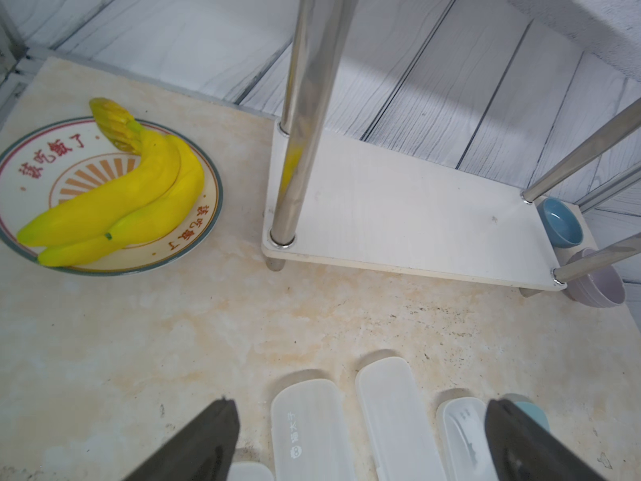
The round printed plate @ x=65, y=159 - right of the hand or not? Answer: No.
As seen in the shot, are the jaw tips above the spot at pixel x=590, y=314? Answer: No.
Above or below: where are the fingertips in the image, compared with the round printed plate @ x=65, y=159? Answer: In the image, the fingertips are below the round printed plate @ x=65, y=159.
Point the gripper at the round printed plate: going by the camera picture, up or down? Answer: Up, toward the round printed plate.
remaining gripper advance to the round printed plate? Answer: 24.5cm ahead.
